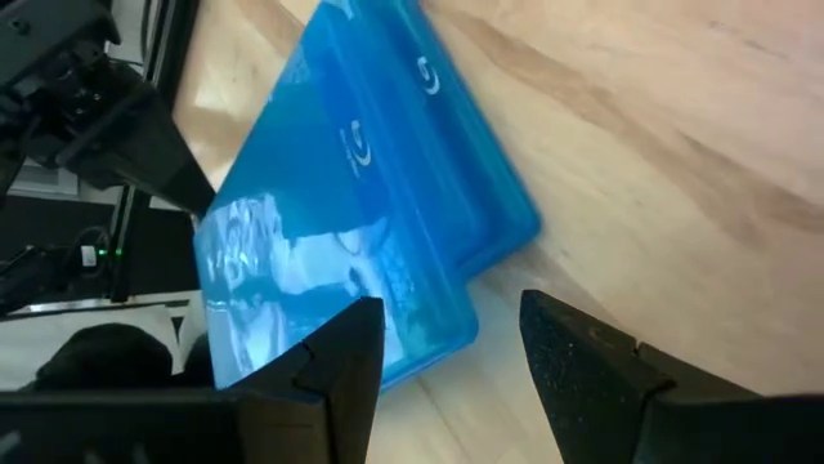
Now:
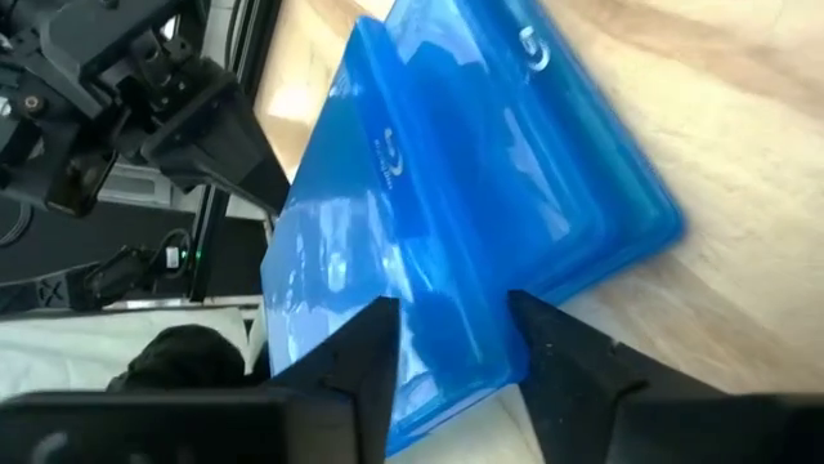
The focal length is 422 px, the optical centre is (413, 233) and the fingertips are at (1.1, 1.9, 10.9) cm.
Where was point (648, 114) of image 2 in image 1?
[523, 135]
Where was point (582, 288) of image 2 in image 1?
[474, 276]
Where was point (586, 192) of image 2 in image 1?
[476, 199]
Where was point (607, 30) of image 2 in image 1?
[496, 62]
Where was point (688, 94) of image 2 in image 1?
[552, 121]
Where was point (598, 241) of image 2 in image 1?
[486, 239]
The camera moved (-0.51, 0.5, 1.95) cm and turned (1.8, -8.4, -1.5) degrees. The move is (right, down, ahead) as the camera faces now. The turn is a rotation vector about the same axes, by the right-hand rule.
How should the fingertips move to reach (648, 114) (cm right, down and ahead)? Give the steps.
In image 1: (523, 135)
Lens distortion: small
Without the rotation = (523, 135) rotated by (-1.8, 8.4, 1.5) degrees = (594, 148)
Parallax in x = 594 - 648 = -54 px
Pixels from centre = 594 - 413 = 181 px
Depth = (focal length * move right - pixels from centre * move ahead) / parallax = (422 * (-0.51) - 181 * 1.95) / (-54) = (-215.22 - 352.95) / (-54) = -568.17 / (-54) = 10.5 cm
Right of the camera = (x - centre x) * depth / focal length = (648 - 413) * 10.5 / 422 = 5.8 cm
Down from the camera = (y - centre y) * depth / focal length = (114 - 233) * 10.5 / 422 = -3.0 cm
Offset = (right, down, depth) - fingertips = (5.8, -3.0, 10.5) - (1.1, 1.9, 10.9) = (4.7, -4.9, -0.4) cm
Would the fingertips close on that exact spot? no
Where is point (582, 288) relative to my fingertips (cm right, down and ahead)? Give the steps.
In image 1: (474, 276)
Lens distortion: small
Without the rotation = (474, 276) rotated by (-1.8, 8.4, 1.5) degrees = (538, 294)
Parallax in x = 538 - 582 = -44 px
Pixels from centre = 538 - 413 = 125 px
Depth = (focal length * move right - pixels from centre * move ahead) / parallax = (422 * (-0.51) - 125 * 1.95) / (-44) = (-215.22 - 243.75) / (-44) = -458.97 / (-44) = 10.4 cm
Right of the camera = (x - centre x) * depth / focal length = (582 - 413) * 10.4 / 422 = 4.2 cm
Down from the camera = (y - centre y) * depth / focal length = (288 - 233) * 10.4 / 422 = 1.4 cm
Offset = (right, down, depth) - fingertips = (4.2, 1.4, 10.4) - (1.1, 1.9, 10.9) = (3.1, -0.5, -0.5) cm
Would the fingertips close on that exact spot? maybe
